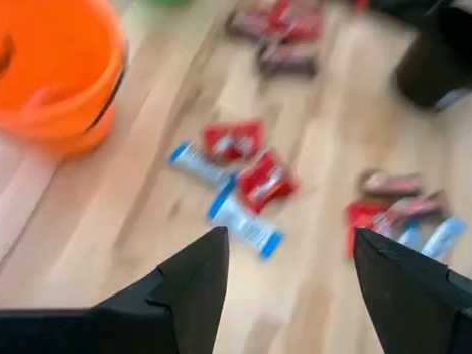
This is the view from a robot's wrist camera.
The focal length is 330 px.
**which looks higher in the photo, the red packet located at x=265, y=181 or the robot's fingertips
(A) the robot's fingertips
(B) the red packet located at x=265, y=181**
B

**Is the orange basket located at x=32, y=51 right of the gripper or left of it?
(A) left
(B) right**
A

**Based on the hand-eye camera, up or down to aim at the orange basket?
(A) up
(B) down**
A

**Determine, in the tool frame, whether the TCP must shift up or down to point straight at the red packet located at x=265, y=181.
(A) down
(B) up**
A

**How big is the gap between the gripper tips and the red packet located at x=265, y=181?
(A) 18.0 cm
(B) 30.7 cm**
B

